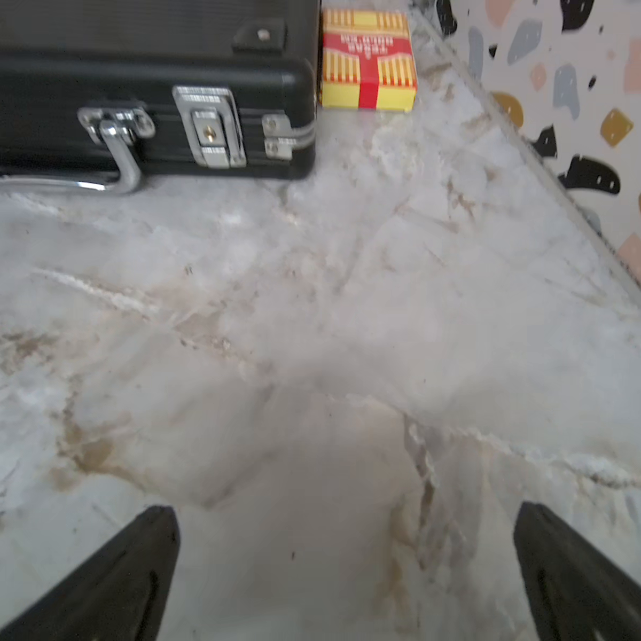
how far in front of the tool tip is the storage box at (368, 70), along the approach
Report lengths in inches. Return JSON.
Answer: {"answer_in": 9.2}
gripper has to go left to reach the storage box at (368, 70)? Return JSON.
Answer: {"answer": false}
